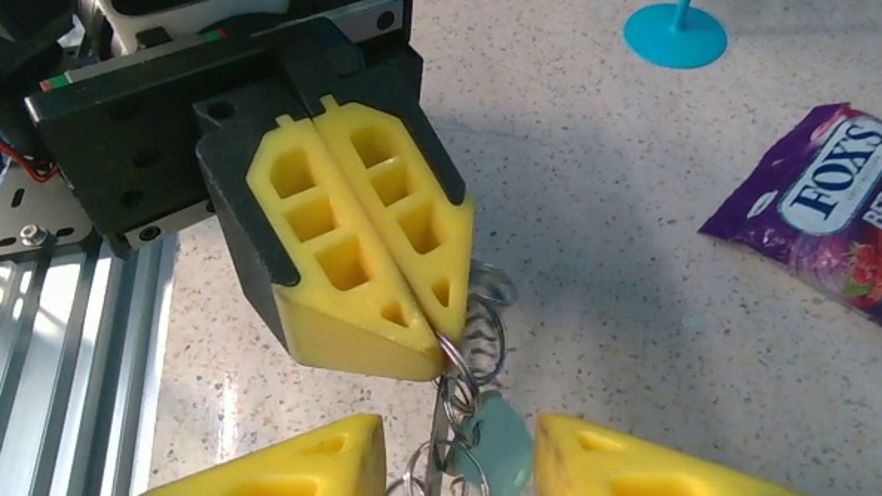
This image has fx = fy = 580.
1. Looking at the gripper, is the packet at (829, 207) off to its left or its right? Tell me briefly.
The packet at (829, 207)? right.
2. how far away is the packet at (829, 207) from the camera in this shot
Measure in m. Answer in a sentence.
It's about 0.311 metres away.
